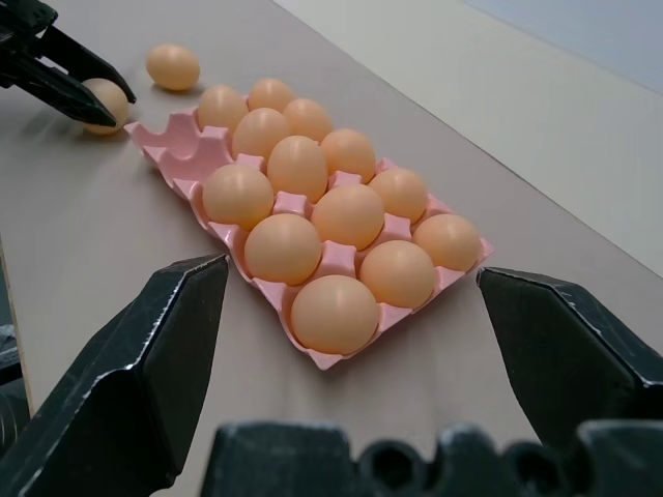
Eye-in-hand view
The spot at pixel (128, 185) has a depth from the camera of 29.8cm.
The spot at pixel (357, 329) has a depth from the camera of 18.8cm.
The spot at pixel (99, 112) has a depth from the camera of 30.1cm.
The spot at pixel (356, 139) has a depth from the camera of 27.5cm.
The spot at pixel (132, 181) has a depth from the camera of 30.2cm.
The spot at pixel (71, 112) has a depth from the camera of 29.5cm.
